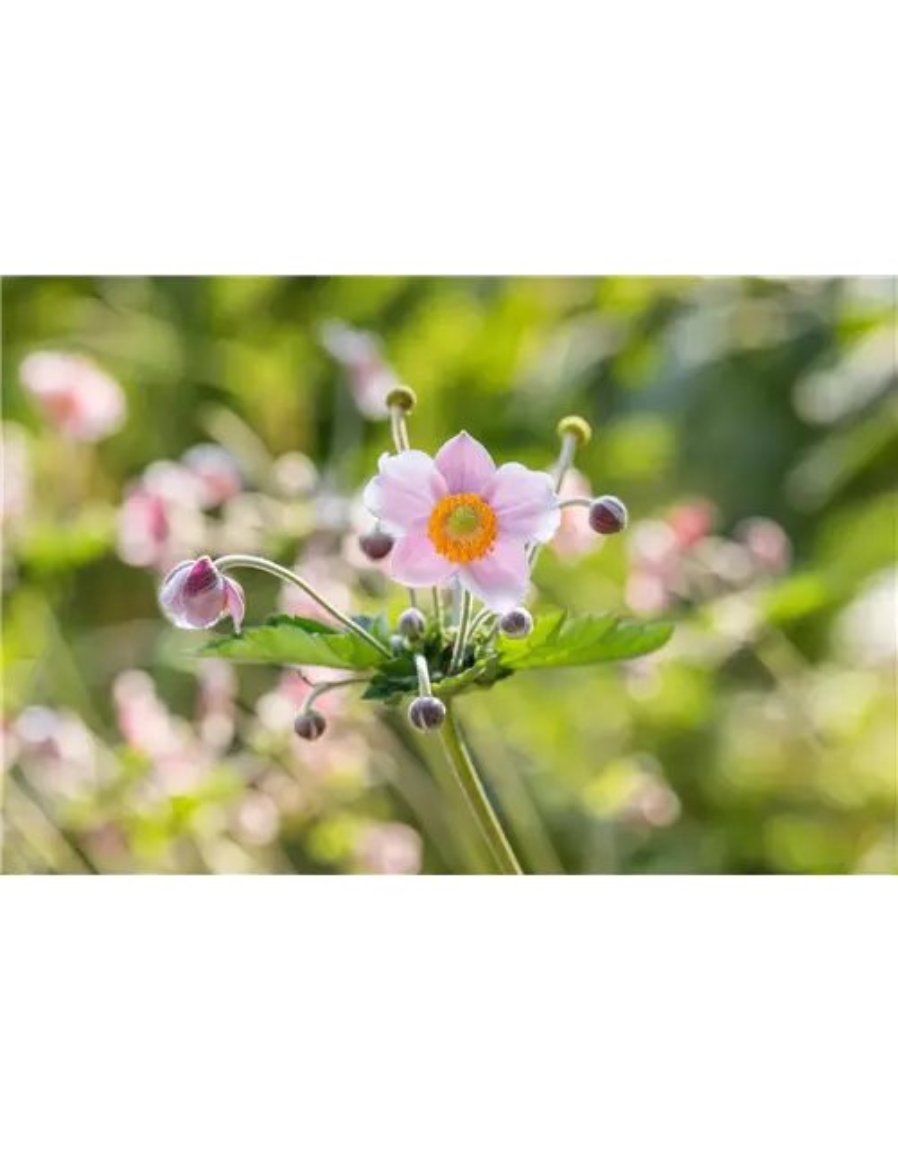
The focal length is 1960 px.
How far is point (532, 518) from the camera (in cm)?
54.1
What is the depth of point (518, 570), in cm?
53.8
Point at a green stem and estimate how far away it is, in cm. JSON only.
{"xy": [476, 795], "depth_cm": 57.3}
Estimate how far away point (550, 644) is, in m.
0.552
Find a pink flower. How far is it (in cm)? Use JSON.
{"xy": [462, 518], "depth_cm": 54.3}
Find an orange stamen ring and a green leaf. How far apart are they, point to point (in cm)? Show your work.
Orange stamen ring: pixel (462, 529), depth ~ 54.2 cm
Green leaf: pixel (295, 645), depth ~ 54.8 cm
Offset across the image ~ 5.7 cm
Depth offset = 54.8 - 54.2 = 0.6 cm
Distance = sqrt(offset across the image**2 + depth offset**2) = sqrt(5.7**2 + 0.6**2) = 5.7 cm
